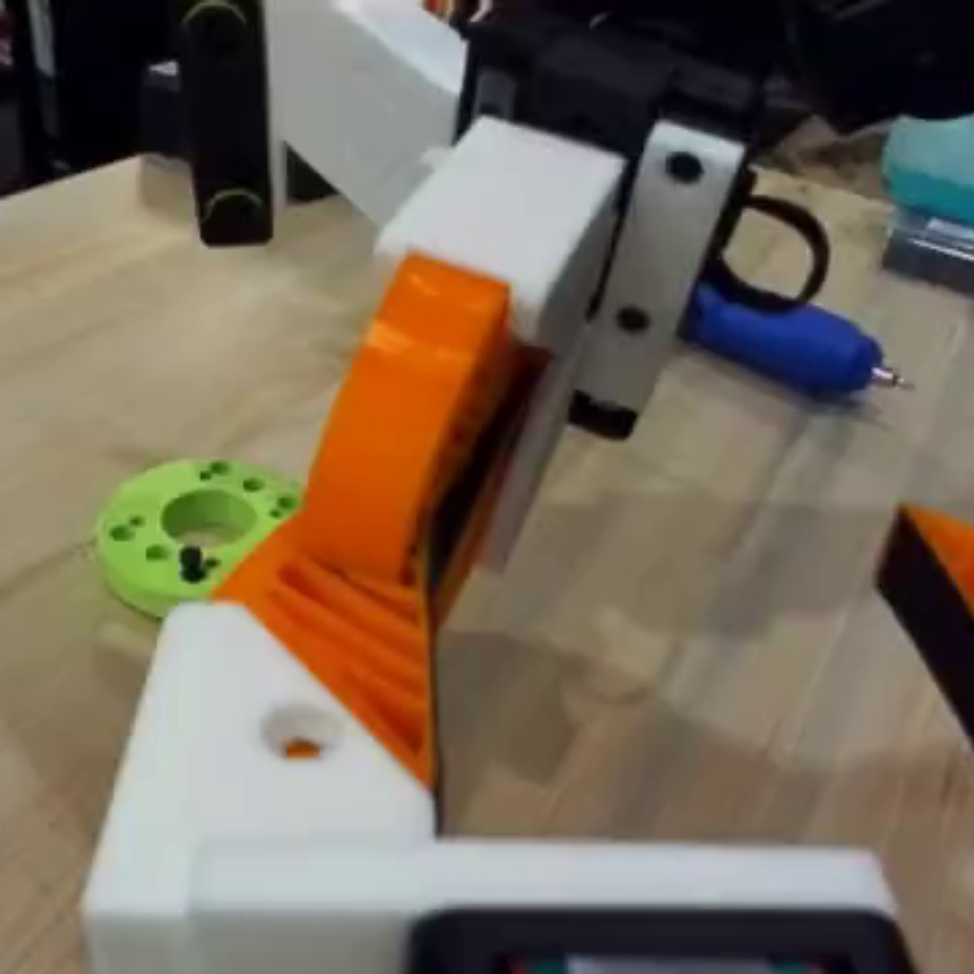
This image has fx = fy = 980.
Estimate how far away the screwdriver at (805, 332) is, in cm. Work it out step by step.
Physical size ~ 4.7 cm
Edge pixels: (787, 382), (816, 306)
Size in pixels = sqrt((816 - 787)**2 + (382 - 306)**2) = 81 px
Depth = focal length * physical size / size in pixels = 980 * 4.7 / 81 = 56.9 cm
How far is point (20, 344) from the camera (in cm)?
53.5
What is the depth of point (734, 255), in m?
0.747
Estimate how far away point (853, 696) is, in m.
0.395
